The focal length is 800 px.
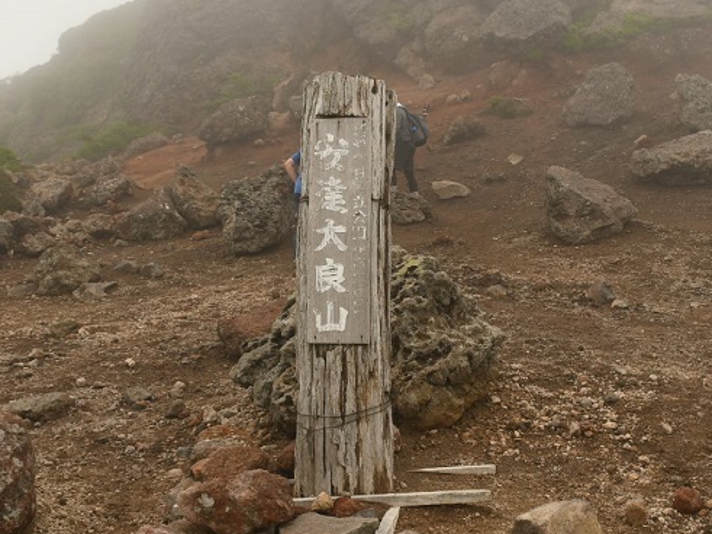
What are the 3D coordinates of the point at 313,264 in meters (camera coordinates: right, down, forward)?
(-0.26, -0.01, 5.27)

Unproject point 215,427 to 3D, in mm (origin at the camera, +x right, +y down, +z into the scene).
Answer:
(-1117, 1298, 6669)

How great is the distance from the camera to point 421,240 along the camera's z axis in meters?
12.9

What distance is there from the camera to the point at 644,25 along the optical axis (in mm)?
21056

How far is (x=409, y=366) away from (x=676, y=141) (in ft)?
33.0

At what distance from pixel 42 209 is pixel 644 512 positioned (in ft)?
46.2

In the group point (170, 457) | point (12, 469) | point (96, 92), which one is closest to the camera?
point (12, 469)

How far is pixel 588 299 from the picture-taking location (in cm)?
969

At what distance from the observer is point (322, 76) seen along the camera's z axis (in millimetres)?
5625

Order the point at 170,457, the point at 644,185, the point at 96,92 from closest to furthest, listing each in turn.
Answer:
the point at 170,457 < the point at 644,185 < the point at 96,92

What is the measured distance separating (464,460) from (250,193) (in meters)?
8.57

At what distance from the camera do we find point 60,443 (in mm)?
6874

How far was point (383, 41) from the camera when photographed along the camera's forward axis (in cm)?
2691

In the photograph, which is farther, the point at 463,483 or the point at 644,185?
the point at 644,185

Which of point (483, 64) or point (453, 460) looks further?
point (483, 64)

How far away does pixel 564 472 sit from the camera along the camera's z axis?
5579 millimetres

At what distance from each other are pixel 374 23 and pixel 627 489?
24.5 m

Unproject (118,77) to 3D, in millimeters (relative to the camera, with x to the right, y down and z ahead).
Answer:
(-9259, -7476, 33224)

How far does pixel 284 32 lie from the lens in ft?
97.7

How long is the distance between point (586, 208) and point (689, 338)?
4.30 m

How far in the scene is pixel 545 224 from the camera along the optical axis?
13091 mm

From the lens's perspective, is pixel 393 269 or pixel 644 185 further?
pixel 644 185

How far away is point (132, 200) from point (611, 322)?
11594 millimetres
